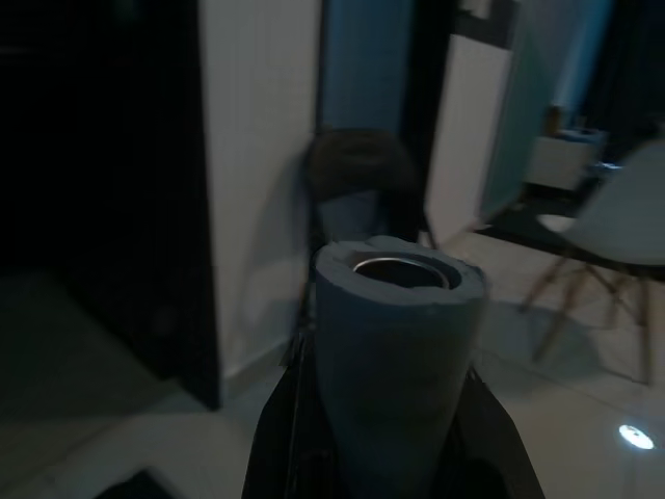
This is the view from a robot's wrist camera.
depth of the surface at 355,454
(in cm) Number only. 6.6
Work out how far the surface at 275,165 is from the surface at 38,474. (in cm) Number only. 84.8
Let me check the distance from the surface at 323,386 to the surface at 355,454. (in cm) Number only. 1.2
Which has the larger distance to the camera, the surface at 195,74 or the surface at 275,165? surface at 275,165
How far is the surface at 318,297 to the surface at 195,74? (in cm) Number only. 82.4
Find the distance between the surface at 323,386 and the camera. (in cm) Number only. 6.6
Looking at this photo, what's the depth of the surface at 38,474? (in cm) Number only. 90.9
